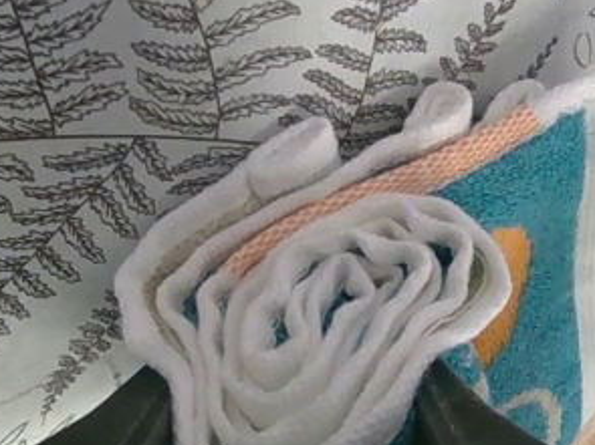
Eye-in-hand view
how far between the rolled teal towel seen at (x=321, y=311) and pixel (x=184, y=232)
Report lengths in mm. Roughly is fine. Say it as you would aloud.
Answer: twenty-four millimetres
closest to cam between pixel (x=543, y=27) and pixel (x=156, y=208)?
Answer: pixel (x=156, y=208)
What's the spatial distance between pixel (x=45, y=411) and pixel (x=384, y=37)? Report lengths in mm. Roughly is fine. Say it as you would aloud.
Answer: eighty-one millimetres
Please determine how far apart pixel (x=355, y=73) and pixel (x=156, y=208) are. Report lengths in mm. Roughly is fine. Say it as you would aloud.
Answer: thirty-seven millimetres
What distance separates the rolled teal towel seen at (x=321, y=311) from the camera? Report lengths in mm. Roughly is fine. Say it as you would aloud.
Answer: one hundred twenty-five millimetres
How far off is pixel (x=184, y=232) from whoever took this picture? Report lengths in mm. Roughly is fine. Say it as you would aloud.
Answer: one hundred thirty-one millimetres
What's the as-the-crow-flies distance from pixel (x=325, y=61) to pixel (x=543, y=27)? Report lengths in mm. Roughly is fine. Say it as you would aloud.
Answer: forty-eight millimetres
